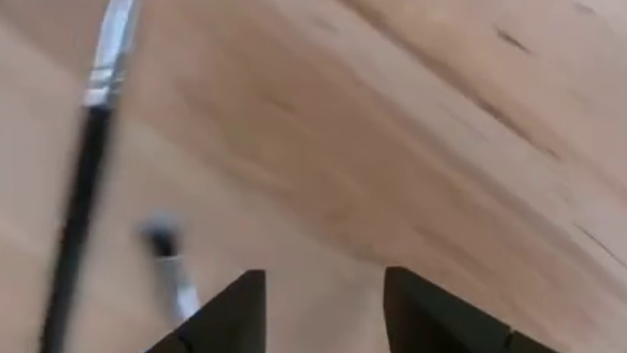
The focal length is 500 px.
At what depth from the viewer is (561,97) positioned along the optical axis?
4.31 inches

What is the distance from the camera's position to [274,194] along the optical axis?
0.376ft

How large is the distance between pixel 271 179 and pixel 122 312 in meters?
0.05

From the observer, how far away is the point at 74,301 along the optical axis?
0.398 feet

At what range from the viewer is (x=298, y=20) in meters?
0.10

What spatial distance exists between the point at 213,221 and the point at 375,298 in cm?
4.3

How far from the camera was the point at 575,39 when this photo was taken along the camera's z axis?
106 millimetres

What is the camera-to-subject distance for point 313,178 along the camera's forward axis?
11.4 cm

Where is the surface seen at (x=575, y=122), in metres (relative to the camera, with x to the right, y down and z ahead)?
(0.056, -0.011, 0.111)

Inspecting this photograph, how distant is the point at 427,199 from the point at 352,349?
4.3 centimetres

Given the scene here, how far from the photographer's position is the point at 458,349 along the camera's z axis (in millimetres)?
70

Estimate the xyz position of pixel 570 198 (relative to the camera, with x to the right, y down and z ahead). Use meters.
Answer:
(0.058, 0.005, 0.115)

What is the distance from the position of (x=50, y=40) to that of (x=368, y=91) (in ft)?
0.23

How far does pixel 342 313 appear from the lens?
4.81 inches

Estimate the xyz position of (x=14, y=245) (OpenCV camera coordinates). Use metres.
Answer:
(-0.074, 0.017, 0.117)

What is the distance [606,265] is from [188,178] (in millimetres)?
99

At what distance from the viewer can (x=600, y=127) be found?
0.11 m
